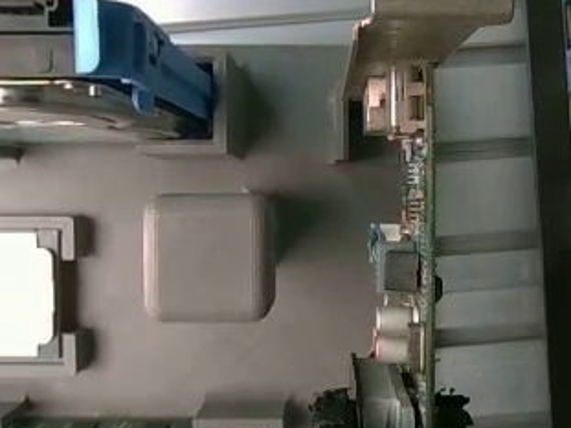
Where along the depth axis is the spot at pixel (x=476, y=333), counting from the camera in millimetres? -> 306 mm
What's the spatial distance between the spot at pixel (x=105, y=315) and the spot at pixel (x=557, y=50) in millimetres? -> 215 mm
Based on this photo, what's the distance between the spot at pixel (x=311, y=190) and the spot at pixel (x=476, y=333) in millimetres? -> 94 mm
